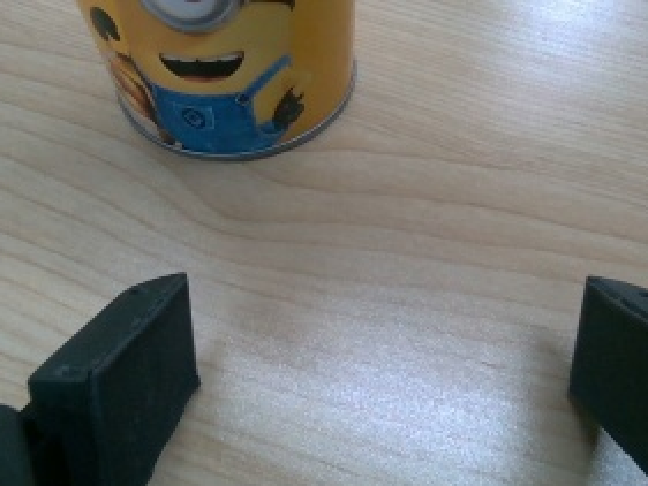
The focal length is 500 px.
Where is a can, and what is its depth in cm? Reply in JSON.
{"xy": [231, 70], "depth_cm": 10.8}
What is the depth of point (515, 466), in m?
0.096
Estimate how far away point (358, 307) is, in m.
0.112
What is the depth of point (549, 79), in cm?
14.6
